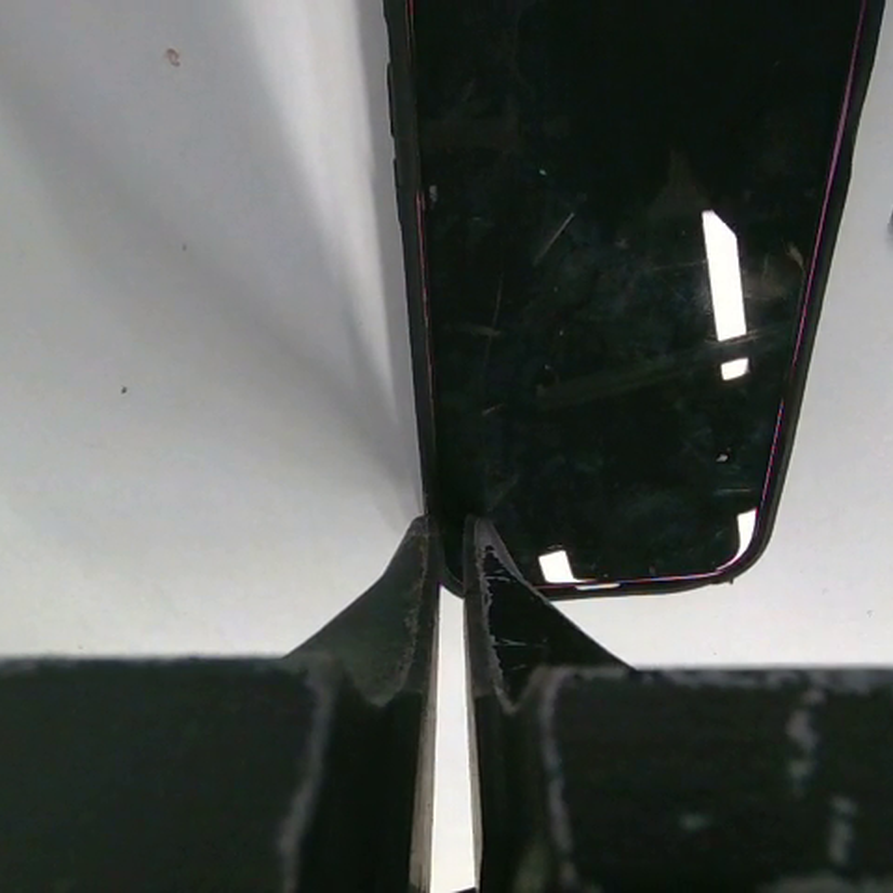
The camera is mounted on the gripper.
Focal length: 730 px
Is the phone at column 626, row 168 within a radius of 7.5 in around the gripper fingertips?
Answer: Yes.
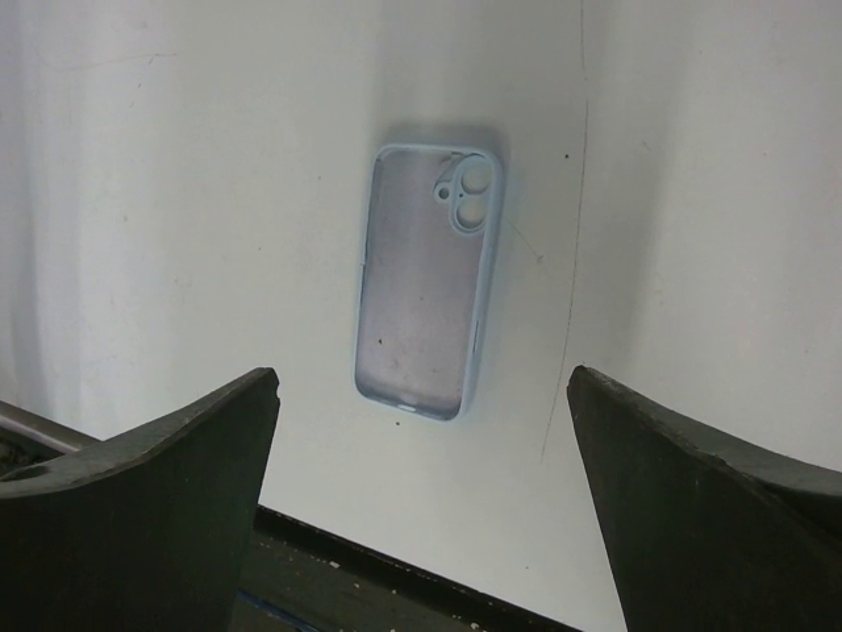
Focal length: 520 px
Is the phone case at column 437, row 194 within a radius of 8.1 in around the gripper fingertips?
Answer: Yes.
